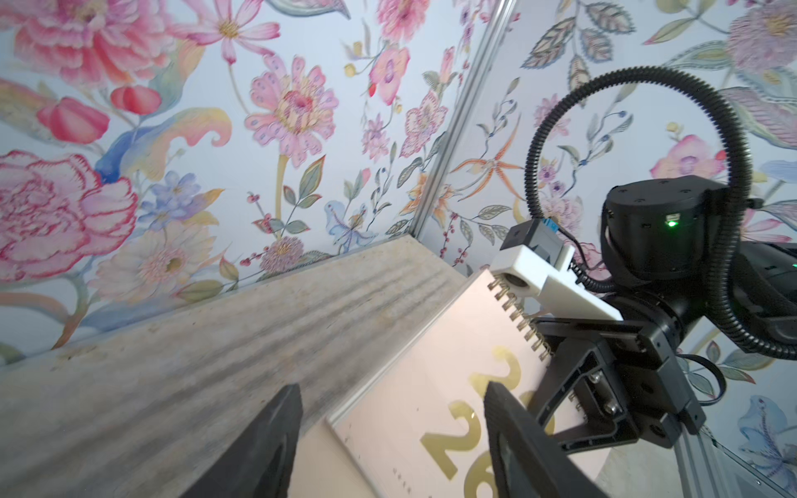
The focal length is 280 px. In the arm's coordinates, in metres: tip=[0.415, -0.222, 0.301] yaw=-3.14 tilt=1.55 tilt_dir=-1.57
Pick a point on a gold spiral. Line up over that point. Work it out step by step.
Gold spiral: pixel (517, 319)
Going straight down, the gripper lands: below the image
Offset right in the image ≈ 0.091 m
Offset up in the image ≈ 0.083 m
Image right, in the arm's axes = (cos(yaw), sin(yaw)) = (cos(-3.14), sin(-3.14)) = (-1.000, -0.002)
Image up, in the arm's axes = (-sin(yaw), cos(yaw)) = (0.002, -1.000)
Move = offset right * image right + offset up * image up = 0.091 * (-1.000, -0.002) + 0.083 * (0.002, -1.000) = (-0.091, -0.083) m
Target = tip + move = (0.415, -0.222) + (-0.091, -0.083) = (0.324, -0.305) m
Distance to move = sqrt((-0.091)^2 + (-0.083)^2) = 0.123 m
Already lined up (within 0.02 m)? 0.123 >= 0.02, so no
